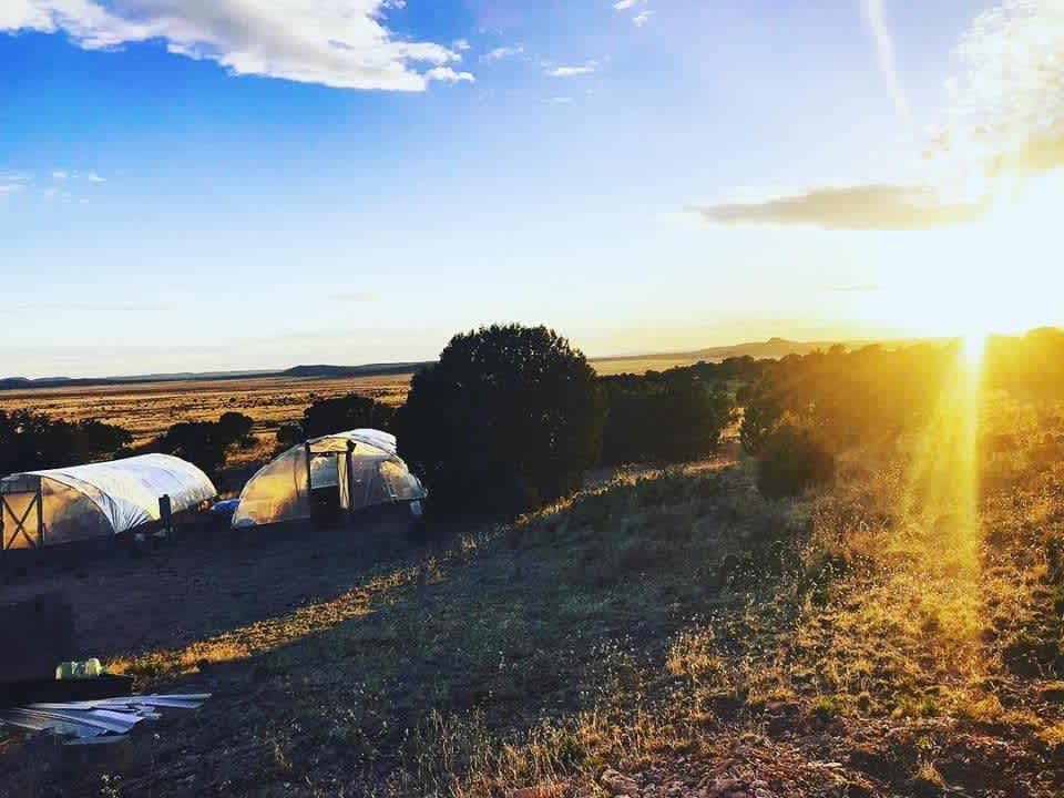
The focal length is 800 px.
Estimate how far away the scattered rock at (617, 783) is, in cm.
681.2
